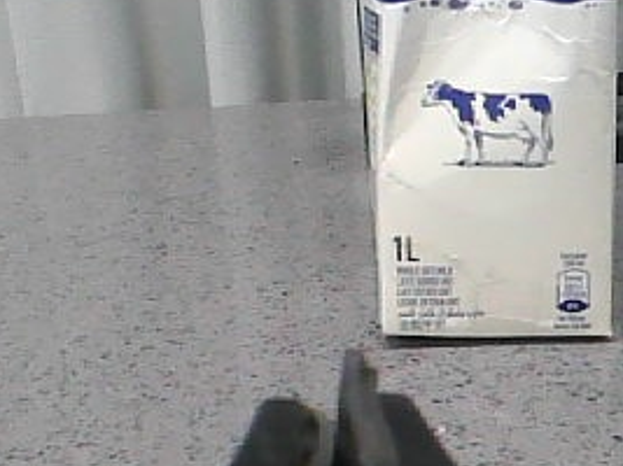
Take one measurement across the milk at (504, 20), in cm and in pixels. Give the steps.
Physical span ≈ 7.4 cm
Edge pixels: (365, 20), (614, 20)
Apparent span = 614 - 365 = 249 px
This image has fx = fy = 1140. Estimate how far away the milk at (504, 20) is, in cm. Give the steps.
Depth = focal length * physical span / apparent span = 1140 * 7.4 / 249 = 33.9 cm
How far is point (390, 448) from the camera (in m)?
0.099
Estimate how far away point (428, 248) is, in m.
0.358
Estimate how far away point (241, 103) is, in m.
0.719
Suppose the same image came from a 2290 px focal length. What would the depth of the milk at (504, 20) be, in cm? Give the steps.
Depth = focal length * physical span / apparent span = 2290 * 7.4 / 249 = 68.1 cm
